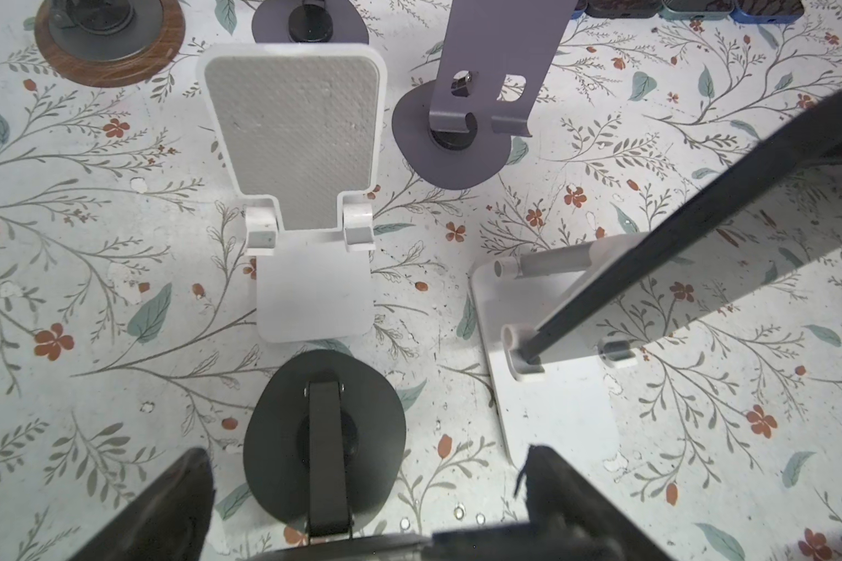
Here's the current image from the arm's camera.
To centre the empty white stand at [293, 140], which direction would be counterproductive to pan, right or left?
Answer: Right
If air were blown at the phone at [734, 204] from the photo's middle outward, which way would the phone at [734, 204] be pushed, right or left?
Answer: Right
